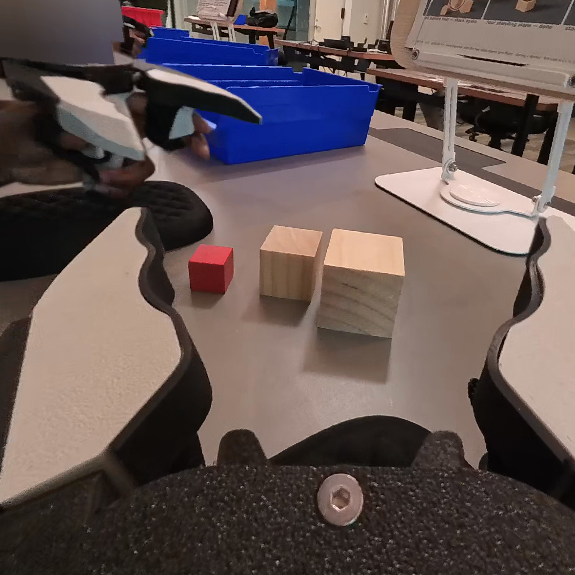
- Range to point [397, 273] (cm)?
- 23.3 cm
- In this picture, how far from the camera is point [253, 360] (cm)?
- 24.7 cm
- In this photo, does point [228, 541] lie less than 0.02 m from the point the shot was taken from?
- No
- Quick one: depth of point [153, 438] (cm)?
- 7.2 cm
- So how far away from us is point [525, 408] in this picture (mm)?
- 63 mm
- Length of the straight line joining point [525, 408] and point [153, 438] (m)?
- 0.060 m
